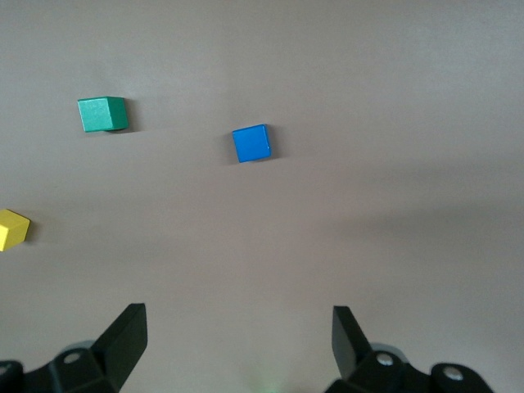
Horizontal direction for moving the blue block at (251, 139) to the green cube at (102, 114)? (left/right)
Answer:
Left.
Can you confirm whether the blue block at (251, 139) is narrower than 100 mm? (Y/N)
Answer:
Y.
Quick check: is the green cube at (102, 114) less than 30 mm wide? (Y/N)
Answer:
N.
